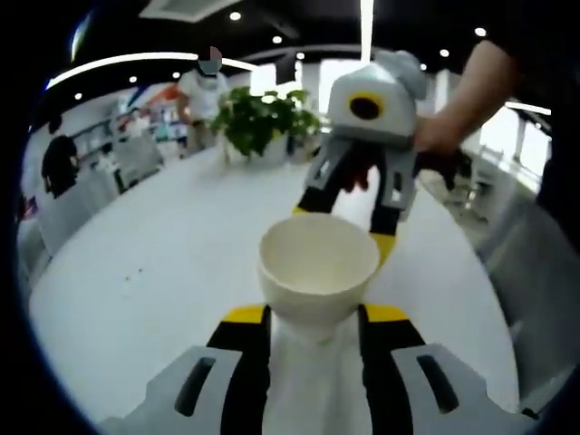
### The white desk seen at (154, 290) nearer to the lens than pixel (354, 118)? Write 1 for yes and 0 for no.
0

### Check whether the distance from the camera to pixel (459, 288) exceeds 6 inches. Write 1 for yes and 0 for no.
1

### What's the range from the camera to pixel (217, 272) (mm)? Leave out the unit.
250

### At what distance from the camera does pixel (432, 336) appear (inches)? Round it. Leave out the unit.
6

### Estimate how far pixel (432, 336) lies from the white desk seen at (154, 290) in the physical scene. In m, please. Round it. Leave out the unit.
0.38

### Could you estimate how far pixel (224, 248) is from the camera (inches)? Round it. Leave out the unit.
12

